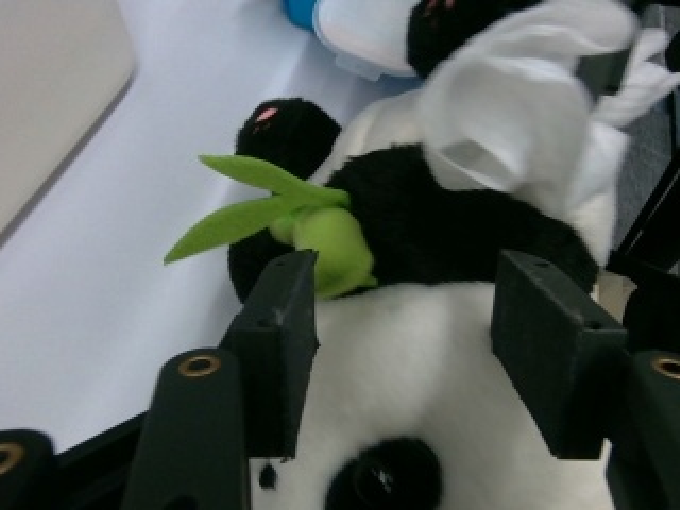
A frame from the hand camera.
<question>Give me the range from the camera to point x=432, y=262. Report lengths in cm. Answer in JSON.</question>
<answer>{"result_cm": 13.3}</answer>
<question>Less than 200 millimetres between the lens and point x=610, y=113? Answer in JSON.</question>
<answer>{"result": true}</answer>
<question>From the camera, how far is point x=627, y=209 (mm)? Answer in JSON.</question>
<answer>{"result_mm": 1048}</answer>
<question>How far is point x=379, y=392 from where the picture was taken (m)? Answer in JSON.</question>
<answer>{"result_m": 0.122}</answer>
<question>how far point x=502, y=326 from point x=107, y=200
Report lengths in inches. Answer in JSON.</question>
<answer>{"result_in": 9.9}</answer>
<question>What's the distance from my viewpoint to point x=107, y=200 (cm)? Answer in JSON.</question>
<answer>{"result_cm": 27.5}</answer>
